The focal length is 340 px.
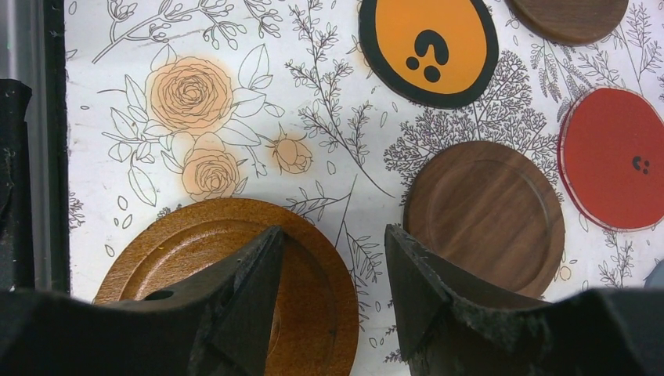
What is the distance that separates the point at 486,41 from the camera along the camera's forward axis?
0.636ft

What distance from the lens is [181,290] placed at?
3.13 inches

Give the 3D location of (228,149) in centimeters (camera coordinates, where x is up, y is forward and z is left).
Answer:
(2.0, 16.2, 5.1)

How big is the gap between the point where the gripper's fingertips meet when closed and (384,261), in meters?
0.035

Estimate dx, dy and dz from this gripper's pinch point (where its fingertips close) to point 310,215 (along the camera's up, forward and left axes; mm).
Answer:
(7, 15, 11)

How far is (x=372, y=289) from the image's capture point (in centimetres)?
16.4

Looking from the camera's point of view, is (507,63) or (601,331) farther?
(507,63)

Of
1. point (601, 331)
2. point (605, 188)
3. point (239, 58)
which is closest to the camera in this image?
point (601, 331)

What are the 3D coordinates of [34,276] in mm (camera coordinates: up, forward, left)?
(-36, 142, 127)

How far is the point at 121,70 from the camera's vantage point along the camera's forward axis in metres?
0.159

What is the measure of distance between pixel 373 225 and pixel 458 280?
0.281 ft

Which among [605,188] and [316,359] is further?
[605,188]

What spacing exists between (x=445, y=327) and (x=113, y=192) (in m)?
0.150

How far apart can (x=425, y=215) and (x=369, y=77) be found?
0.078m

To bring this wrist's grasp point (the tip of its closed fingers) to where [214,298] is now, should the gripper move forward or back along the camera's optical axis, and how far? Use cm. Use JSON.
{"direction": "back", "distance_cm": 7.8}

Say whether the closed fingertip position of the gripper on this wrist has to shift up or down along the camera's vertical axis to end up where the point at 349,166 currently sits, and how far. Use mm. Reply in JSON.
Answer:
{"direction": "up", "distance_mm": 31}

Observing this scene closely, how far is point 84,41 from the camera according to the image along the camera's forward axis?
0.519 ft

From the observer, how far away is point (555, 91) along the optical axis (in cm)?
20.0

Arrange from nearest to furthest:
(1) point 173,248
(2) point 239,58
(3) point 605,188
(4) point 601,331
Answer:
1. (4) point 601,331
2. (1) point 173,248
3. (2) point 239,58
4. (3) point 605,188

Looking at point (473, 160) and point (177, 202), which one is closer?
point (177, 202)

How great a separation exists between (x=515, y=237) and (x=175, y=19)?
8.11 inches

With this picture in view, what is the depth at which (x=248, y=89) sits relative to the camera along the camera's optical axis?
0.552 feet

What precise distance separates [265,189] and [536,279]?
145 millimetres

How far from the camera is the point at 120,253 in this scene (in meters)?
0.138

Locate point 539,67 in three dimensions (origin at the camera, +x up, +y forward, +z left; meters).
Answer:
(0.074, 0.201, -0.122)

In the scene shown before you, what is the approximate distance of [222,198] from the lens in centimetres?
14.8

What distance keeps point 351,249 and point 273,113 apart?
0.077 m
